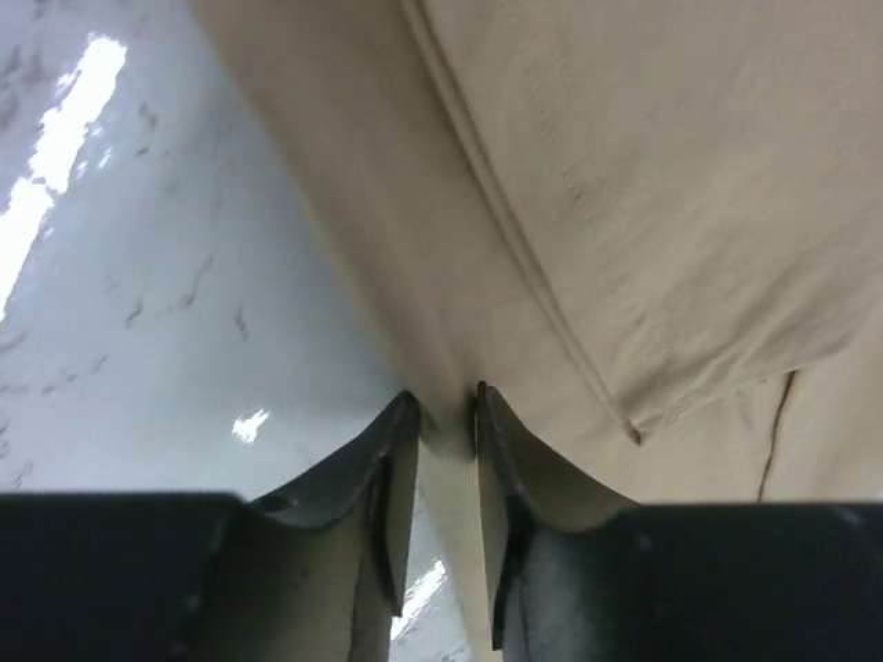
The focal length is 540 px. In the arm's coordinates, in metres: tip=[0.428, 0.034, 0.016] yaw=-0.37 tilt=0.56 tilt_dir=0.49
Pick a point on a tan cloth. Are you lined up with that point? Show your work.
Tan cloth: at (596, 207)
Where the gripper would land: (442, 399)
Gap right in the picture ≈ 0.045 m
Gap up in the picture ≈ 0.049 m
Picture right, in the arm's axes = (cos(yaw), sin(yaw)) = (cos(-0.37), sin(-0.37)) = (0.932, -0.362)
Picture up, in the arm's axes = (-sin(yaw), cos(yaw)) = (0.362, 0.932)
Move = gap right × picture right + gap up × picture up = 0.045 × (0.932, -0.362) + 0.049 × (0.362, 0.932) = (0.060, 0.029) m
New position = tip + move = (0.428, 0.034) + (0.060, 0.029) = (0.488, 0.063) m
Distance to move = √(0.060² + 0.029²) = 0.067 m
Lined up (within 0.02 m)? 0.067 ≥ 0.02, so no
